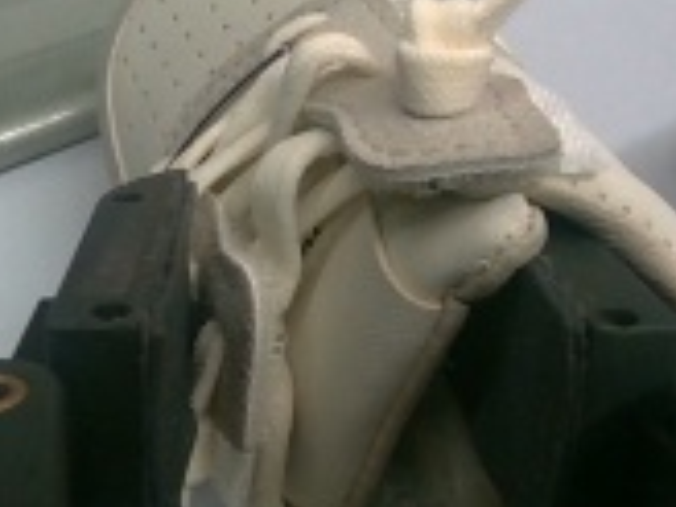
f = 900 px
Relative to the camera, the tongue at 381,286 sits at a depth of 4 in.
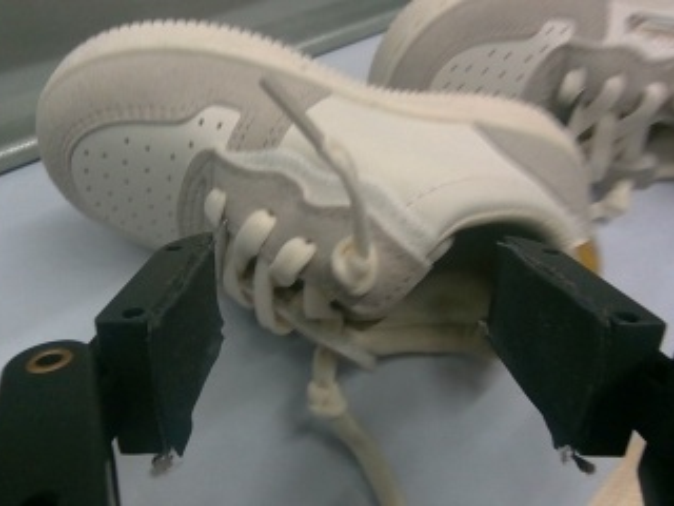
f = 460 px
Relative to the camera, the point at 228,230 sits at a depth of 4 in.
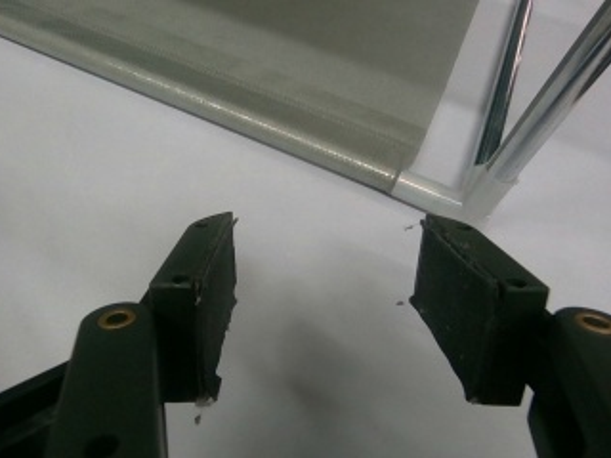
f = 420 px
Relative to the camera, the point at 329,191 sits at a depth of 6 in.
